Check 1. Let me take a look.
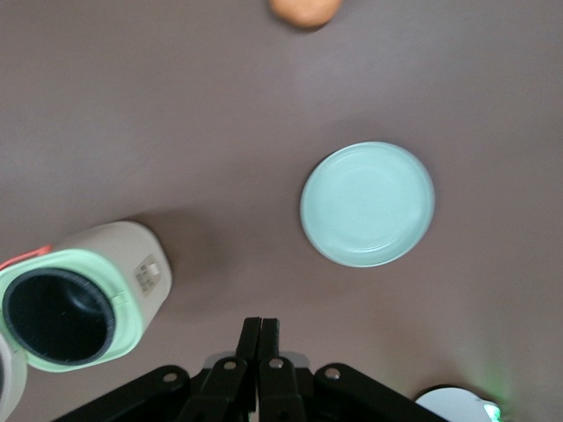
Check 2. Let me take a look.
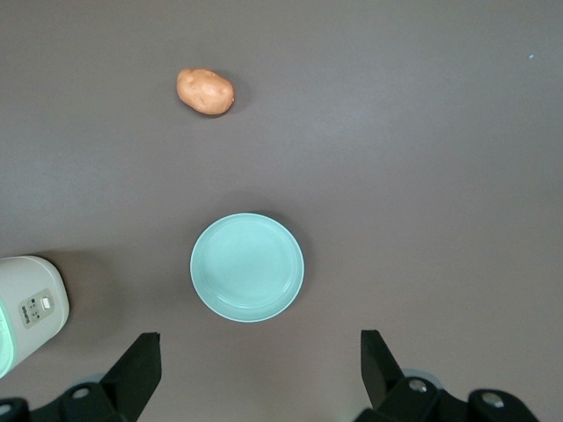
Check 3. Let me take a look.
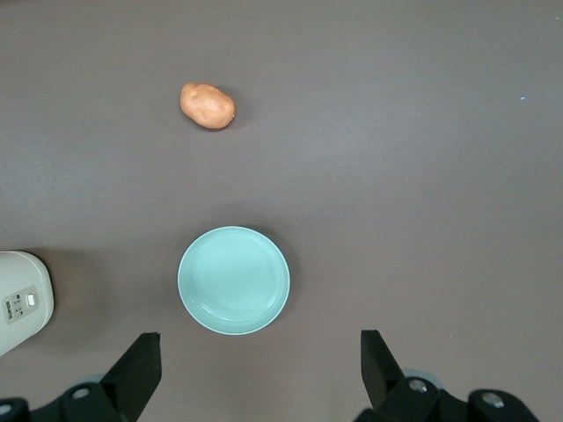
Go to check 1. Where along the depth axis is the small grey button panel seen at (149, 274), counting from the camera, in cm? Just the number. 49.5
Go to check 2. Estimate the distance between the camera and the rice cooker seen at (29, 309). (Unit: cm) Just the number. 52.3
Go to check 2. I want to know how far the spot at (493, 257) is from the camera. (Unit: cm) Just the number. 62.0
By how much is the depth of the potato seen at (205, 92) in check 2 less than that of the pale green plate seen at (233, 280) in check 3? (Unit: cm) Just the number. 9.1
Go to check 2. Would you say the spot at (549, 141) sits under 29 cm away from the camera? Nope
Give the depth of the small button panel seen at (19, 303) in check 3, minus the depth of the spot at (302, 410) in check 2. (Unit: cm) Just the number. -12.7
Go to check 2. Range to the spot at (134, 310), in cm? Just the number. 63.5
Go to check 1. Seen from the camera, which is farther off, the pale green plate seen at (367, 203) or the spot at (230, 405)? pale green plate seen at (367, 203)
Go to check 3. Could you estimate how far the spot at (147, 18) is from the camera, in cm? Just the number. 58.5
